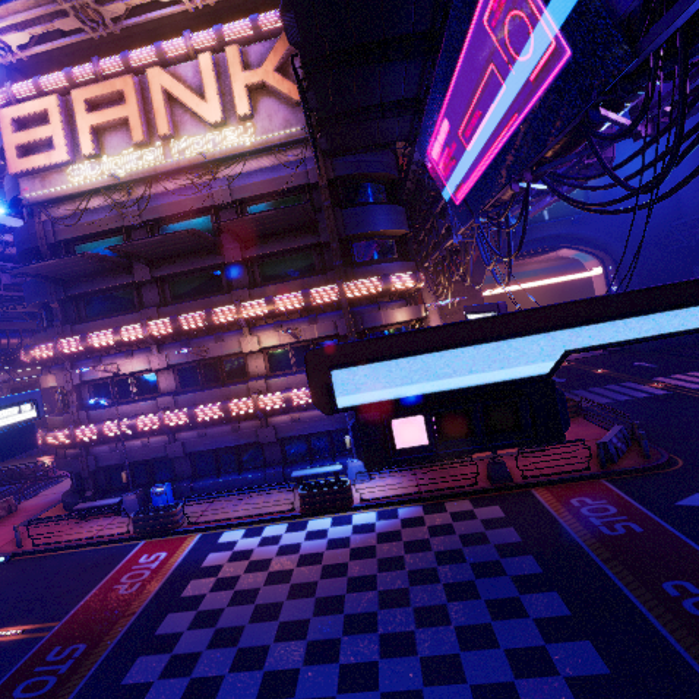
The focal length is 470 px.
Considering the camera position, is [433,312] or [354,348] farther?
[433,312]

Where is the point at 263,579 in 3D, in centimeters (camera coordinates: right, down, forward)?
(-284, 742, 1544)

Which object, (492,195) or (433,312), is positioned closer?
(492,195)

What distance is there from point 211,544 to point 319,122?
17366 millimetres

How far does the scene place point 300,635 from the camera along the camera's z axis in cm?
1243

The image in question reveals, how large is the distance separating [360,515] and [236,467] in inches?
338

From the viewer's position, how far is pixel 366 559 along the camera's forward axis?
15.8m

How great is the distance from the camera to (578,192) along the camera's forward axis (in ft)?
140

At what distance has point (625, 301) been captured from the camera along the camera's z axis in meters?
5.92

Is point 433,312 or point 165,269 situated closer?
point 165,269

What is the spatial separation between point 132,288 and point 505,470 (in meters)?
20.2

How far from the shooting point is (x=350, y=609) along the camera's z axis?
1324cm

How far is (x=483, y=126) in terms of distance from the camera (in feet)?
45.0

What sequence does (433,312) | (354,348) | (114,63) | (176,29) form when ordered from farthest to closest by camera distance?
1. (433,312)
2. (176,29)
3. (114,63)
4. (354,348)

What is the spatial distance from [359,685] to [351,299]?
15917mm

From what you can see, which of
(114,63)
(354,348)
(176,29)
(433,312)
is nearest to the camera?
(354,348)

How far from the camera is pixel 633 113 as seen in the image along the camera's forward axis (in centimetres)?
1110

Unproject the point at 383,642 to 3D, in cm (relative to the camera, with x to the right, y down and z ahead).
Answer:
(76, 698, 1174)

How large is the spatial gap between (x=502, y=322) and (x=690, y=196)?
1842 inches

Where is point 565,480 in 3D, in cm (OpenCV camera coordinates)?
(826, 499, 1928)

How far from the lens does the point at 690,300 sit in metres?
5.89

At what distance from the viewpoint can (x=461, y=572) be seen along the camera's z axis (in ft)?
46.7

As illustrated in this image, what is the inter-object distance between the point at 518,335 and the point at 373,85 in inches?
552
